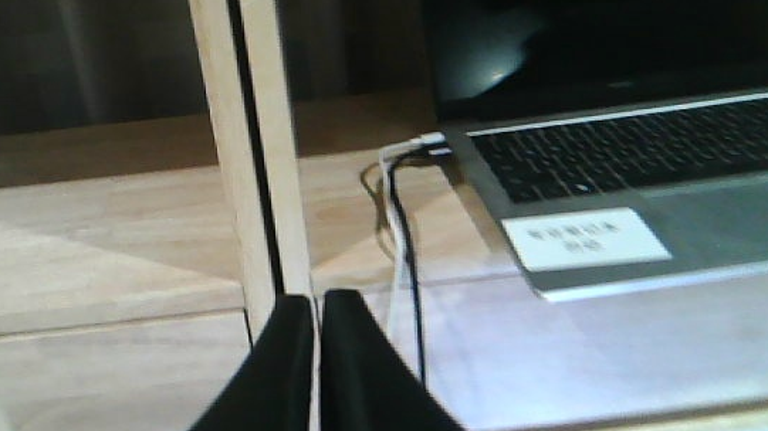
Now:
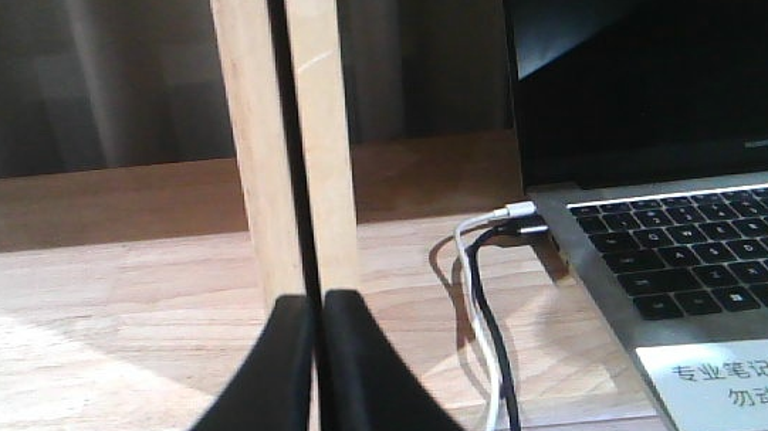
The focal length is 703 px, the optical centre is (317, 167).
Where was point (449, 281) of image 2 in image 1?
[373, 191]
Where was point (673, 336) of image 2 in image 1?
[532, 212]
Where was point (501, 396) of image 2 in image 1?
[405, 259]
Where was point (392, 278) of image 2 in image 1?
[330, 191]
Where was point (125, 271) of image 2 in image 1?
[115, 196]
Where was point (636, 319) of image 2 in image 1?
[507, 204]
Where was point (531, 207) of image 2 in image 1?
[440, 136]
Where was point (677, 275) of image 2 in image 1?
[542, 176]
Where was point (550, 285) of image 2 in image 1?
[449, 189]
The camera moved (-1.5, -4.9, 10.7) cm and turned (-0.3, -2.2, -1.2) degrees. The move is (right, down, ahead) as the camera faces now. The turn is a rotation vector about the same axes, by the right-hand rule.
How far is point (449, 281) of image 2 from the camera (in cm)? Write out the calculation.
Same point in image 1: (373, 191)
Lens distortion: small
Without the rotation = (373, 191) rotated by (0.3, 2.2, 1.2) degrees = (400, 189)
Shift in y = 189 - 281 = -92 px
Pixels from centre = 189 - 167 = 22 px
Depth = (focal length * move down - pixels from centre * move ahead) / shift = (703 * (-4.9) - 22 * 10.7) / (-92) = (-3444.7 - 235.4) / (-92) = -3680.1 / (-92) = 40.0 cm
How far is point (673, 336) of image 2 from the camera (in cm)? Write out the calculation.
Same point in image 1: (532, 212)
Lens distortion: small
Without the rotation = (532, 212) rotated by (0.3, 2.2, 1.2) degrees = (561, 214)
Shift in y = 214 - 336 = -122 px
Pixels from centre = 214 - 167 = 47 px
Depth = (focal length * move down - pixels from centre * move ahead) / shift = (703 * (-4.9) - 47 * 10.7) / (-122) = (-3444.7 - 502.9) / (-122) = -3947.6 / (-122) = 32.4 cm
